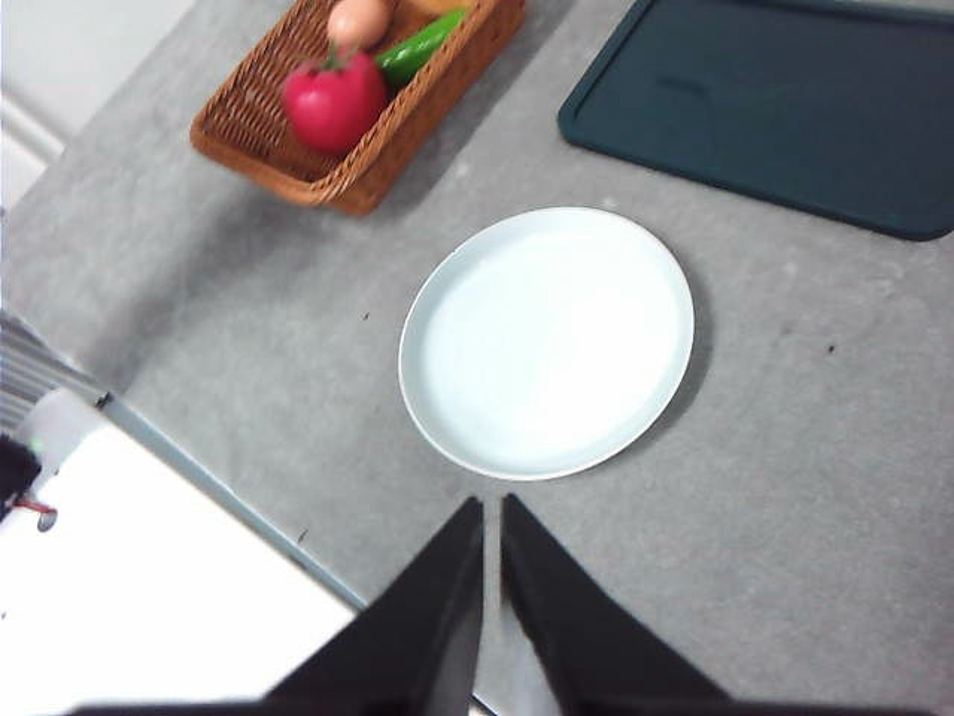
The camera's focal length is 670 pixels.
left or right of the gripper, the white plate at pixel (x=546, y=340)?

Right

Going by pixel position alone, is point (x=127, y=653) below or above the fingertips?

Below

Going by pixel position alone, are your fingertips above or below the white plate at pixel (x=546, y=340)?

Below

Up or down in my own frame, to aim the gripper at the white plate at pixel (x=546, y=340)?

Down

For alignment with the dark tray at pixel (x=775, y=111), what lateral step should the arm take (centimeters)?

18.5 cm to the right

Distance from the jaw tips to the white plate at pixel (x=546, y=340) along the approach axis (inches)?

11.6 in

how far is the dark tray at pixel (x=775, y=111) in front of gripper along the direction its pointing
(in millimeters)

361 mm

